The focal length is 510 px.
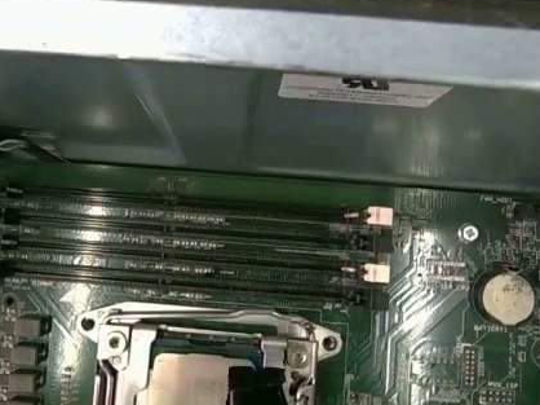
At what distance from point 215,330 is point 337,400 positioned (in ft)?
0.179

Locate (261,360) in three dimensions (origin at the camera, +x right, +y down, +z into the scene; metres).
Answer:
(-0.003, 0.057, 0.188)

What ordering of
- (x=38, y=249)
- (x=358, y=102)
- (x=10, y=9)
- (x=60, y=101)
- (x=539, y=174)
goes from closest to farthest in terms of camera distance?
(x=10, y=9), (x=358, y=102), (x=60, y=101), (x=539, y=174), (x=38, y=249)

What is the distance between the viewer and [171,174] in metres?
0.201

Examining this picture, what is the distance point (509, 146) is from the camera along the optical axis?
0.138m

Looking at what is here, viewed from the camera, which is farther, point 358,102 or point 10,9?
point 358,102

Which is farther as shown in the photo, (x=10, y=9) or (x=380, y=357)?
(x=380, y=357)

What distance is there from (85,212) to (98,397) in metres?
0.070

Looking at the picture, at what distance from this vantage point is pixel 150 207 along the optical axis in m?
0.198

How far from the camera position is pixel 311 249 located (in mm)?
201

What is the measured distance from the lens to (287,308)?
20.0cm

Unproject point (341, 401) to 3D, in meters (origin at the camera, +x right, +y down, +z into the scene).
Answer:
(0.027, 0.076, 0.200)

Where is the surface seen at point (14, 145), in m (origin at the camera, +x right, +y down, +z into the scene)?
(-0.094, -0.021, 0.181)

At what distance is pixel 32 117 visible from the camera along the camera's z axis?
154 millimetres

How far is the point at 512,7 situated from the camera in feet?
0.191

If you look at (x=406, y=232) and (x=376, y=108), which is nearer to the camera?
(x=376, y=108)

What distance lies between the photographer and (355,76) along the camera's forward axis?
57 millimetres

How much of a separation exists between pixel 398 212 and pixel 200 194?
78 mm

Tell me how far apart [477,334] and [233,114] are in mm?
144

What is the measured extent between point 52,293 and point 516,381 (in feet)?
0.601

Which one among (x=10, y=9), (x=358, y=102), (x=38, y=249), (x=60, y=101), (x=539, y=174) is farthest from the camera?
(x=38, y=249)

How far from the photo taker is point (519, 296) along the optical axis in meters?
0.203

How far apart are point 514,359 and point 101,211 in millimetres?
171
